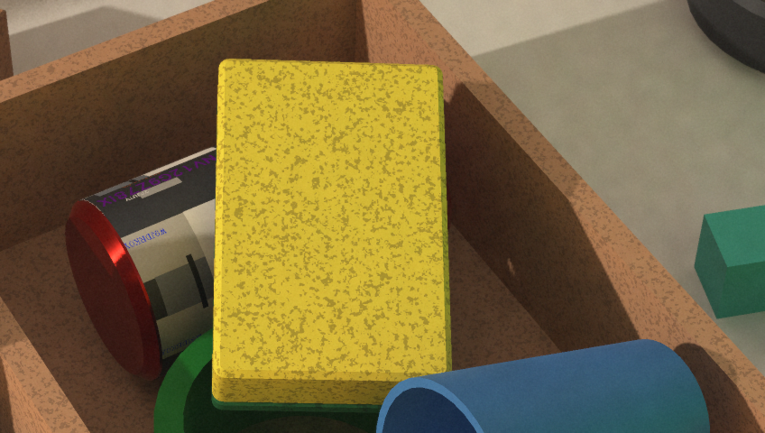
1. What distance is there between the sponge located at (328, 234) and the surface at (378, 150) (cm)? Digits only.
3.5
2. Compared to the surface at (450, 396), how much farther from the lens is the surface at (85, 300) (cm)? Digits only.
14.3
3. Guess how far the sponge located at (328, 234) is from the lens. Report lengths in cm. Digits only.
73.7
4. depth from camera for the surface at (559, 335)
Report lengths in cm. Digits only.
82.1
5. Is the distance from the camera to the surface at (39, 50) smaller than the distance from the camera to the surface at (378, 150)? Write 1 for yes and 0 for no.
0
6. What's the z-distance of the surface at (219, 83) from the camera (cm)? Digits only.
76.0
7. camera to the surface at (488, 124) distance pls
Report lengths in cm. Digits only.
80.7
